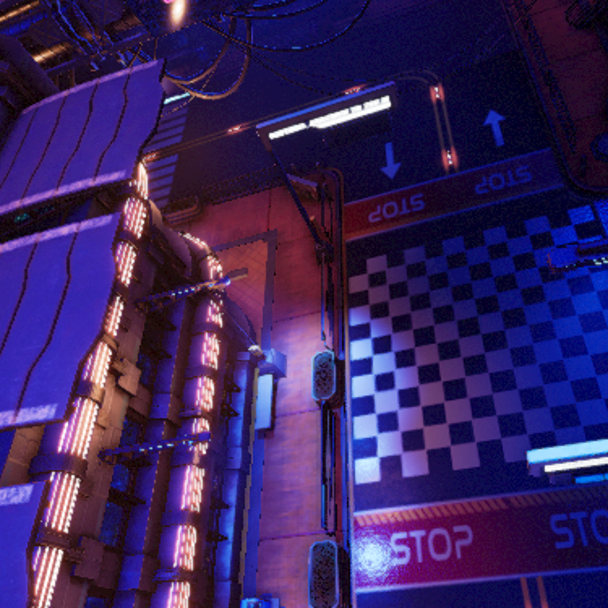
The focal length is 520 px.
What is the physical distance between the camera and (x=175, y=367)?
17.8 m

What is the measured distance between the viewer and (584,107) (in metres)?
25.3

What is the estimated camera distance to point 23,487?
6922 millimetres

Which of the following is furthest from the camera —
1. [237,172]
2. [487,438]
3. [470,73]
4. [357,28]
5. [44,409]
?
[357,28]

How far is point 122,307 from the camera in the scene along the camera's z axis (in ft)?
48.8

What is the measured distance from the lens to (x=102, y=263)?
365 inches

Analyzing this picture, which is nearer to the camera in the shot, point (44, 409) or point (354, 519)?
point (44, 409)

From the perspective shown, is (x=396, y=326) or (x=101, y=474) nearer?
(x=101, y=474)

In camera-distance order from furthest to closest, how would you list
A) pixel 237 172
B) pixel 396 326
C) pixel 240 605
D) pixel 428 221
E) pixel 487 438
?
pixel 237 172 → pixel 428 221 → pixel 396 326 → pixel 487 438 → pixel 240 605

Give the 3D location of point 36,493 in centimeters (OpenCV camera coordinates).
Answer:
(-339, 248, 679)

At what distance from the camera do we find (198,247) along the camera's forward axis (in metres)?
22.2

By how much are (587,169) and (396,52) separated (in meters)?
16.5

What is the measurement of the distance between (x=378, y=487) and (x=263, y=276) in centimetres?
1271

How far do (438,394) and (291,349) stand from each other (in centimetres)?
712

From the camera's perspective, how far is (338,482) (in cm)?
1860

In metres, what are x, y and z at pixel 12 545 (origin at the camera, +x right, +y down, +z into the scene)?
(-3.54, 3.00, 6.42)

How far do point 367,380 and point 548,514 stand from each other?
8.61 metres

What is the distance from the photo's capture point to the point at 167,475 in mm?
15874

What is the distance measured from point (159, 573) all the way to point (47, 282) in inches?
353

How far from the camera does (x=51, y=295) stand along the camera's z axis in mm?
9188

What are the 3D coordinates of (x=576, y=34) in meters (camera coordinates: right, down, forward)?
(14.78, -14.21, 28.72)

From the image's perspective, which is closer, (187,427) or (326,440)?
(187,427)

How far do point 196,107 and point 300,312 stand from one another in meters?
22.1
